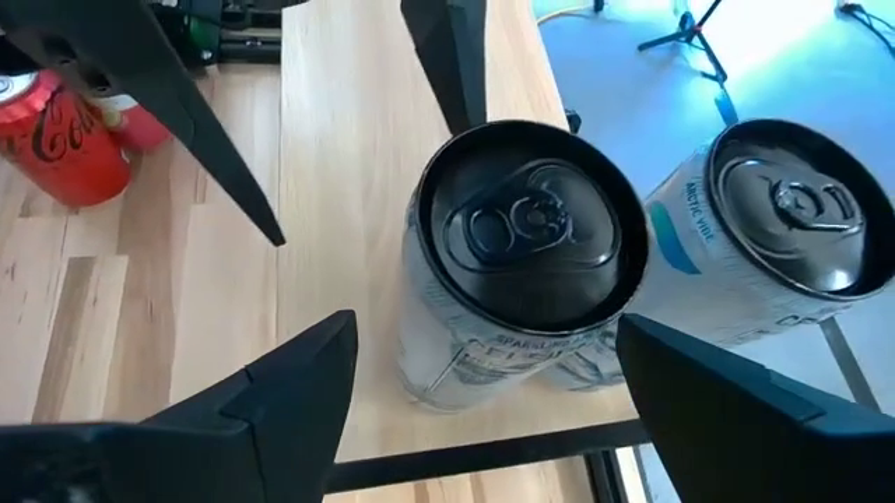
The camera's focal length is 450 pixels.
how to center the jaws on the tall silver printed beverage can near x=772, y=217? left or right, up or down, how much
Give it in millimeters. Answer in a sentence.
The offset is 69 mm to the right and 24 mm up.
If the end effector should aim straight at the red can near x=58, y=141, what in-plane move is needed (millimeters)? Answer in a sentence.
The offset is 298 mm to the left and 16 mm up.
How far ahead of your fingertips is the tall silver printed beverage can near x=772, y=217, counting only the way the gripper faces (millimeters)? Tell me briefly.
Around 14 mm forward.
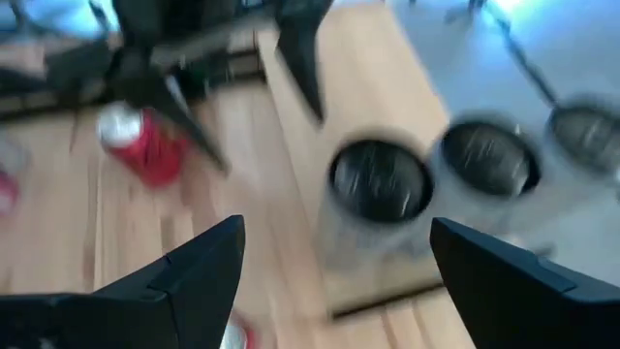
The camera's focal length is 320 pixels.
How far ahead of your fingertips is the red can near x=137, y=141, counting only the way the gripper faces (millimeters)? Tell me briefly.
Around 270 mm forward.
